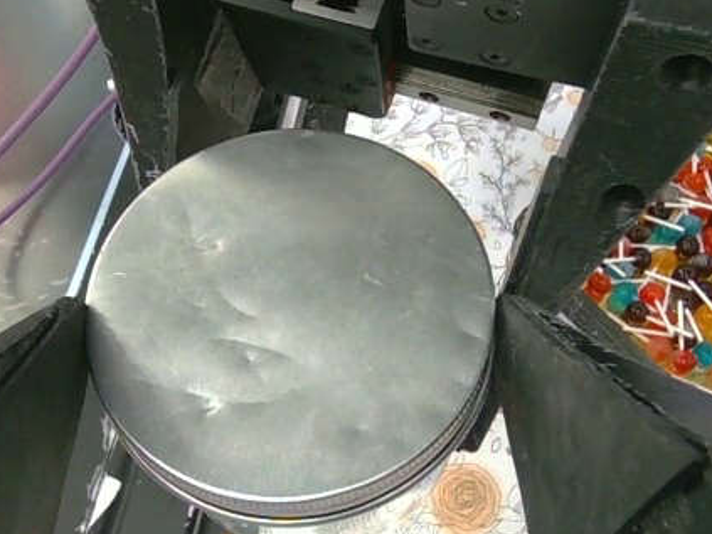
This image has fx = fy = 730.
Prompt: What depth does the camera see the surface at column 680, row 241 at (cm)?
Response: 47.9 cm

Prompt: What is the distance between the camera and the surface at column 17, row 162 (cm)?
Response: 55.0 cm

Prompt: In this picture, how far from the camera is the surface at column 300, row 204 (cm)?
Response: 15.3 cm

